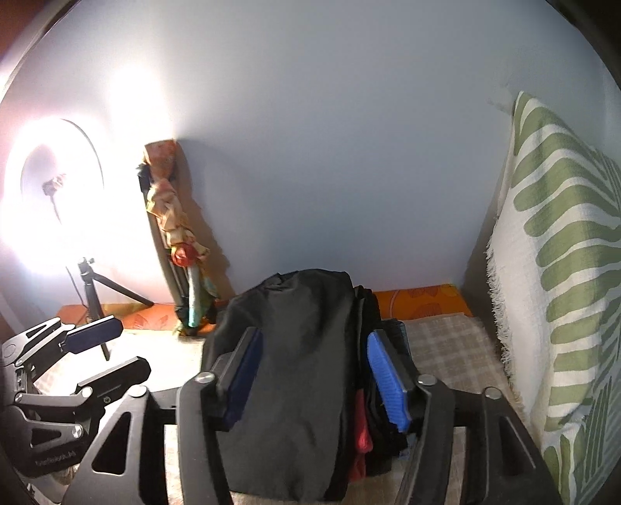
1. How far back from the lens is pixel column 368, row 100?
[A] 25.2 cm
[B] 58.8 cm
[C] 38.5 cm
[A]
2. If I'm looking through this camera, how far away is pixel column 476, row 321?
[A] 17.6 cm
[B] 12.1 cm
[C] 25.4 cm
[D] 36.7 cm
[D]
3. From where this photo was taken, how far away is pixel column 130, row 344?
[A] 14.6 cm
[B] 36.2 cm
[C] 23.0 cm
[B]
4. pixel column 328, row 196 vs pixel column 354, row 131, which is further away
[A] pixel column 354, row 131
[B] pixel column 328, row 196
[B]
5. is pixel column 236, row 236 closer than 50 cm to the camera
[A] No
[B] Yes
[B]
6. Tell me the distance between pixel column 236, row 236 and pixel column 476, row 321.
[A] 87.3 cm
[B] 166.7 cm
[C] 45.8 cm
[C]
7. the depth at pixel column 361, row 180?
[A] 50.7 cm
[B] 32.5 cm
[B]
